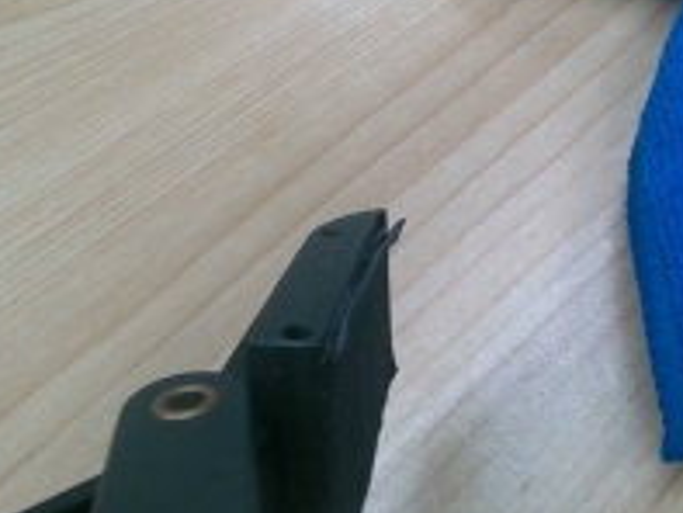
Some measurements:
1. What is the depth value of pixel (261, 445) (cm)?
7.2 centimeters
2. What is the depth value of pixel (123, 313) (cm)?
16.7 centimeters
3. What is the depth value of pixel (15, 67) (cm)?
20.8 centimeters
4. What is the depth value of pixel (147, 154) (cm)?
18.6 centimeters
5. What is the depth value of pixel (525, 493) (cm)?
13.2 centimeters
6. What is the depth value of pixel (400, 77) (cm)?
18.2 centimeters
